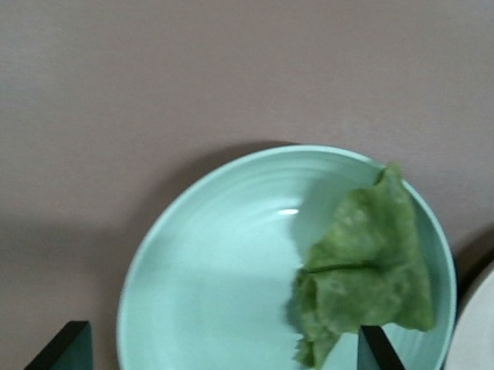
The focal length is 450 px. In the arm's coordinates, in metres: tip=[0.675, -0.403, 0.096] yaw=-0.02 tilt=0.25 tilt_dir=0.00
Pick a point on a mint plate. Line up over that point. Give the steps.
Mint plate: pixel (203, 322)
Spot straight below the gripper: (196, 275)
Offset right in the picture: about 0.004 m
Offset up in the picture: about -0.029 m
Picture right, in the arm's axes = (cos(yaw), sin(yaw)) = (cos(-0.02), sin(-0.02)) = (1.000, -0.020)
Picture up, in the arm's axes = (-sin(yaw), cos(yaw)) = (0.020, 1.000)
Move = offset right * picture right + offset up * picture up = 0.004 * (1.000, -0.020) + (-0.029) * (0.020, 1.000) = (0.003, -0.029) m
Target = tip + move = (0.675, -0.403) + (0.003, -0.029) = (0.678, -0.432) m
Distance to move = sqrt(0.003^2 + (-0.029)^2) = 0.029 m
Lined up before moving (within 0.02 m)? 0.029 >= 0.02, so no
